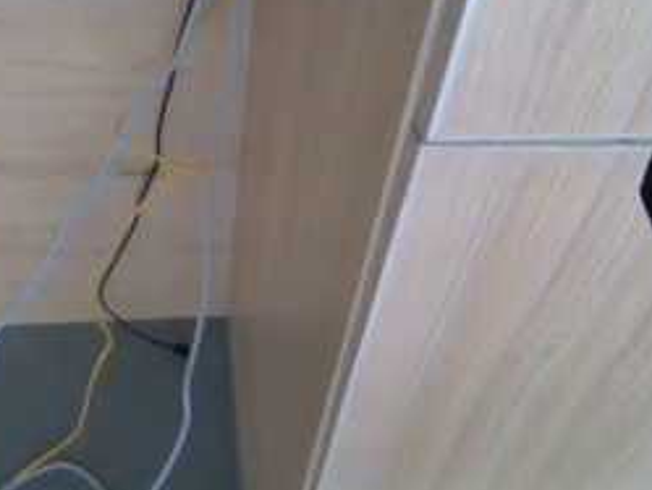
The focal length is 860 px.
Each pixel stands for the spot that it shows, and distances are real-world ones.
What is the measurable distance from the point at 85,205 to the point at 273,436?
16.73 inches

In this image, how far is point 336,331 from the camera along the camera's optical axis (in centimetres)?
54.8

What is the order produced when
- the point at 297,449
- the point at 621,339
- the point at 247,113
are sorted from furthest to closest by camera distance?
1. the point at 247,113
2. the point at 297,449
3. the point at 621,339

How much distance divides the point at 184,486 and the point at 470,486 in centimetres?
61.5

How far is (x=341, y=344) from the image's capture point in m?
0.533

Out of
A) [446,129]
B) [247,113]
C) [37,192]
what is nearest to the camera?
[446,129]

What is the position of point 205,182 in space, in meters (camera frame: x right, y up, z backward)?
(-0.156, 0.075, -1.075)

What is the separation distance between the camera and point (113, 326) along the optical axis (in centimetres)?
126.4

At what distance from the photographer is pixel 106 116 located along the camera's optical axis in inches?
38.44

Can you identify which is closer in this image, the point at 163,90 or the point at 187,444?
the point at 163,90

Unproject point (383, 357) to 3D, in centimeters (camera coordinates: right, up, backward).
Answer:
(3.1, -6.7, -50.3)

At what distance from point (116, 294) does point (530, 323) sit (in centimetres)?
84.9

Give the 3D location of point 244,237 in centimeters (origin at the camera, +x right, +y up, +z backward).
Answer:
(-9.8, 0.5, -99.3)

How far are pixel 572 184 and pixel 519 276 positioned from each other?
72 mm

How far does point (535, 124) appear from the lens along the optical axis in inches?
14.13

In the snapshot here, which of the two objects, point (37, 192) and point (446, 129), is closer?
point (446, 129)

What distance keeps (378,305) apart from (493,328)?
2.81 inches

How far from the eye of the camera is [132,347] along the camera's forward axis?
1250mm

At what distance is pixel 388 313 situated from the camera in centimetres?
46.6

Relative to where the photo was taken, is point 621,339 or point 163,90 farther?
point 163,90

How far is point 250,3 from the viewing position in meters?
0.853

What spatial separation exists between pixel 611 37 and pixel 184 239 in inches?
34.77

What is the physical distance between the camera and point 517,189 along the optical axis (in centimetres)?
39.2
